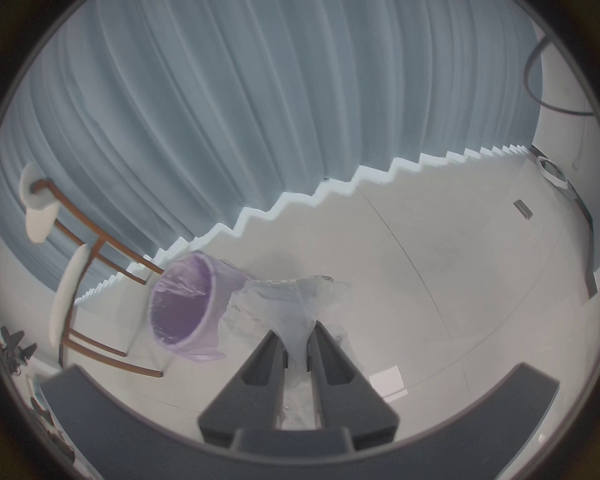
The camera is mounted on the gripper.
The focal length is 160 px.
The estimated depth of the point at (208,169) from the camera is 55 cm.
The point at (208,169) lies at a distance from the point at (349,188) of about 60 cm.
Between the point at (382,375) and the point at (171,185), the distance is 93 cm.
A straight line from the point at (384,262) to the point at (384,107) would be 57 cm long.
